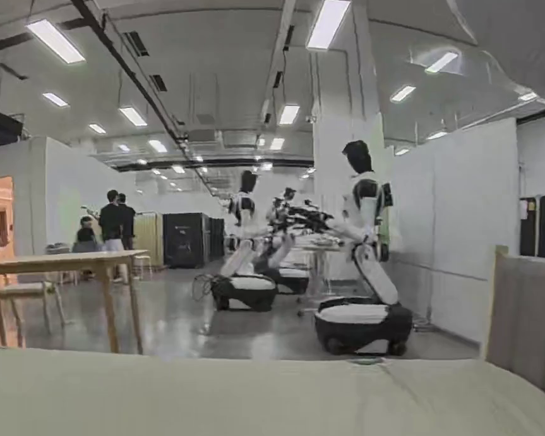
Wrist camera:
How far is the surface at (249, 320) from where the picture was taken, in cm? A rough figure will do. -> 344 cm
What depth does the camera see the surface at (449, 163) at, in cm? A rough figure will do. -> 298 cm
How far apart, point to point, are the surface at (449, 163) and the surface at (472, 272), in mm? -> 955 mm
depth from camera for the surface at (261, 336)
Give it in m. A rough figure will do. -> 2.84 m
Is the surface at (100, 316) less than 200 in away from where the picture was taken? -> Yes
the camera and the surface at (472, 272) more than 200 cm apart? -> Yes
